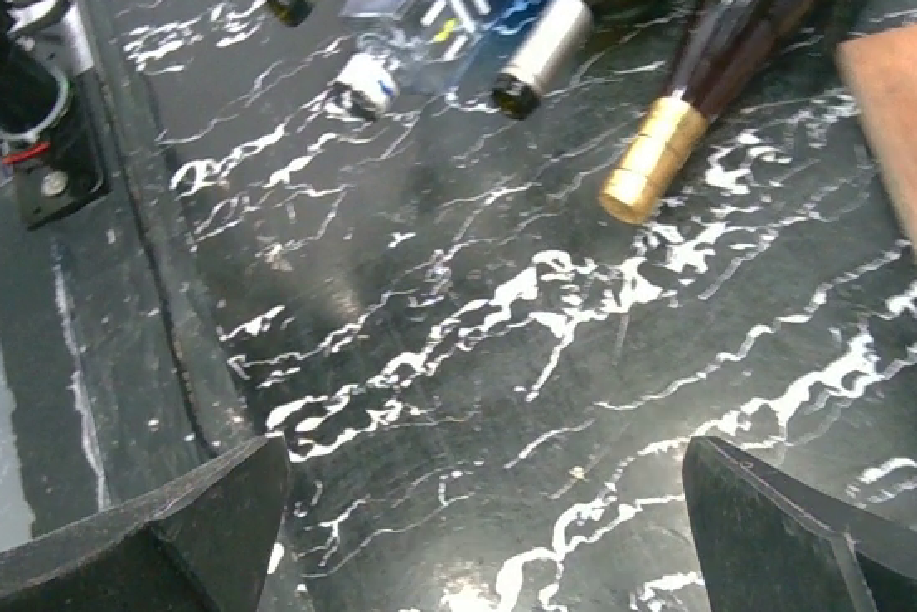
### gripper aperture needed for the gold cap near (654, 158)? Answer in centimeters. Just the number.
2.9

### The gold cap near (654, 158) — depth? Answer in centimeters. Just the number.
37.0

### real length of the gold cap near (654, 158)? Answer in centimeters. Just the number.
6.9

